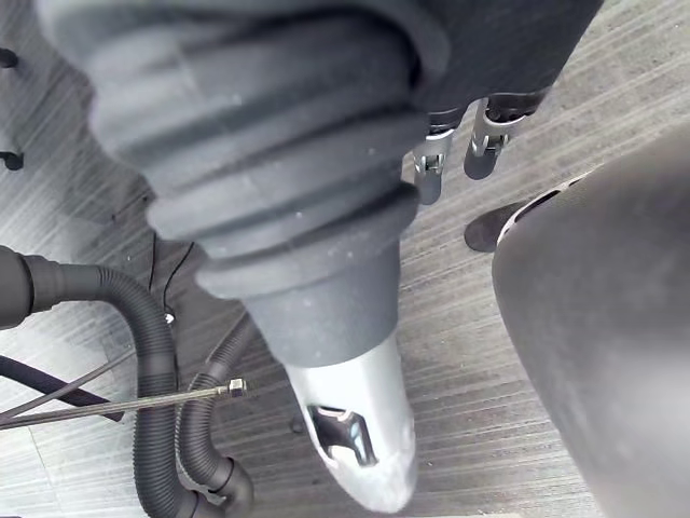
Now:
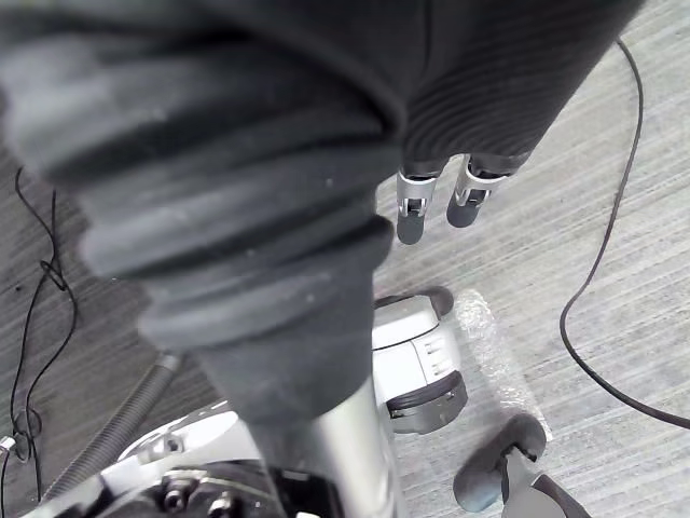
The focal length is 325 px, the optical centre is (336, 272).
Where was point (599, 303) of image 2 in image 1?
out of view
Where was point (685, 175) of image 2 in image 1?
out of view
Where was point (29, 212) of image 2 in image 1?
hidden
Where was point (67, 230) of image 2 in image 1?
hidden
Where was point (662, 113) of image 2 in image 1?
out of view
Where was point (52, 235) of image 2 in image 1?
hidden
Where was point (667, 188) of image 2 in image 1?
out of view
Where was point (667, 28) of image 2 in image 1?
out of view
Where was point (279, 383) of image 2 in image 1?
on the gripper
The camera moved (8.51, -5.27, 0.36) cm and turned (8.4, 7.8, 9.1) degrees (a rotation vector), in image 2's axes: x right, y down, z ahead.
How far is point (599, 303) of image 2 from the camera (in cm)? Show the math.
Match in image 1: out of view, so can't triangulate
Depth ≈ 57.6 cm
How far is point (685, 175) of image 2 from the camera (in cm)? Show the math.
Match in image 1: out of view, so can't triangulate
Depth ≈ 55.3 cm
